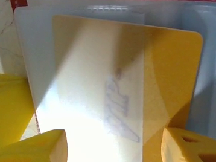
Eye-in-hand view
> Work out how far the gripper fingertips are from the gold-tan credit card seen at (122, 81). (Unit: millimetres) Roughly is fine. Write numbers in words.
twenty-four millimetres
